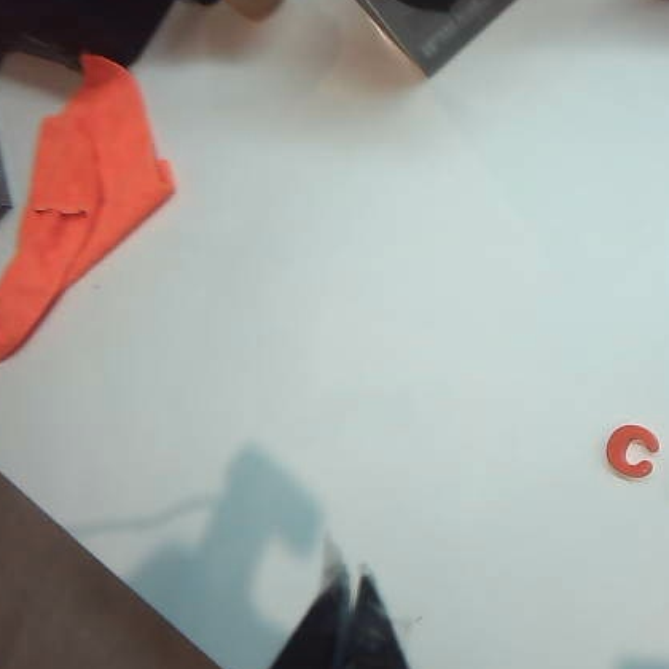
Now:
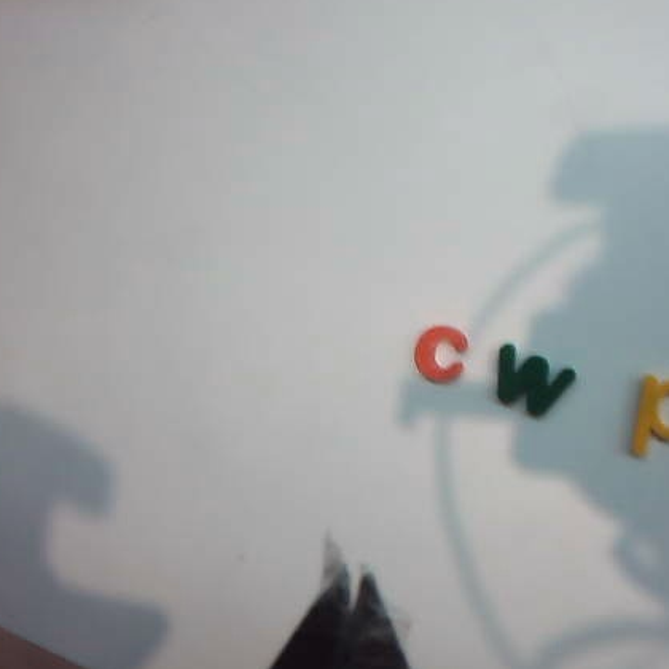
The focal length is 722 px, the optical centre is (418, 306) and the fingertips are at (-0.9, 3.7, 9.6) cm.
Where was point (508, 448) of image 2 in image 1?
out of view
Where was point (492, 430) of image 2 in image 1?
out of view
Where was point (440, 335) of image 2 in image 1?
[633, 434]
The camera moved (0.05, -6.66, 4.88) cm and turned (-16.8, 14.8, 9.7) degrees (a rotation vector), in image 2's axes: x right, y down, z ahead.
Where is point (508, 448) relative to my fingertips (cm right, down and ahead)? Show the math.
In image 1: out of view, so can't triangulate
Estimated depth ≈ 30.3 cm
Right of the camera = (x - centre x) · depth / focal length = (508 - 418) · 30.3 / 722 = 3.8 cm
Down from the camera = (y - centre y) · depth / focal length = (448 - 306) · 30.3 / 722 = 6.0 cm
From the fingertips = (right, down, depth) - fingertips = (3.8, 6.0, 30.3) - (-0.9, 3.7, 9.6) = (4.7, 2.3, 20.7) cm
Between the fingers? no
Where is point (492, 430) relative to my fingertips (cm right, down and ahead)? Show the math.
In image 1: out of view, so can't triangulate
Estimated depth ≈ 30.5 cm
Right of the camera = (x - centre x) · depth / focal length = (492 - 418) · 30.5 / 722 = 3.1 cm
Down from the camera = (y - centre y) · depth / focal length = (430 - 306) · 30.5 / 722 = 5.2 cm
From the fingertips = (right, down, depth) - fingertips = (3.1, 5.2, 30.5) - (-0.9, 3.7, 9.6) = (4.0, 1.5, 20.9) cm
Between the fingers? no
